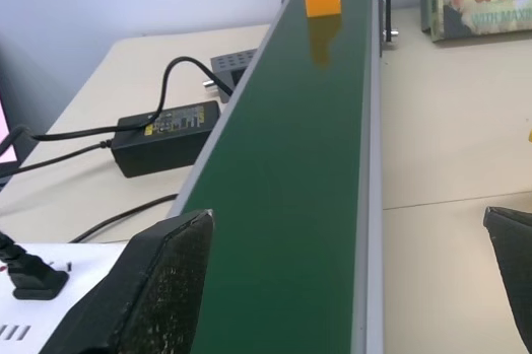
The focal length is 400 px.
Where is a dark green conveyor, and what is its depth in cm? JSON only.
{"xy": [287, 353], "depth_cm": 12.6}
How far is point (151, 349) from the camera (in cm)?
6.4
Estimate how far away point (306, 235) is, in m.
0.163
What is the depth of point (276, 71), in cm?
29.1
